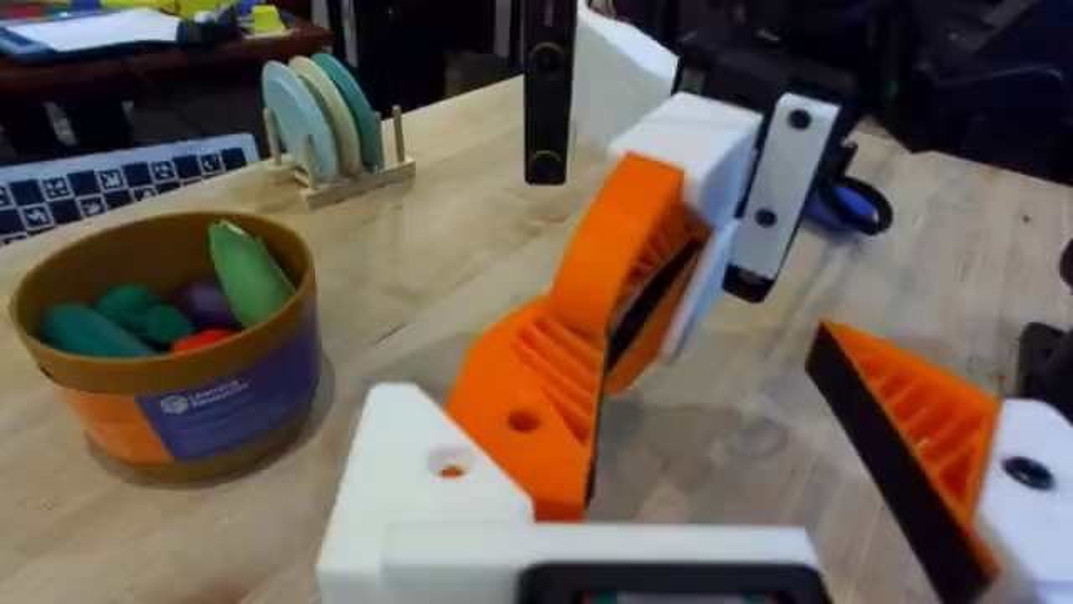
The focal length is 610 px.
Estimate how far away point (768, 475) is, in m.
0.364
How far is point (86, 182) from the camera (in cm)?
132.1
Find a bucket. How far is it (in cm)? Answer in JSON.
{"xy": [188, 413], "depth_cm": 28.8}
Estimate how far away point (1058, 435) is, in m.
0.116
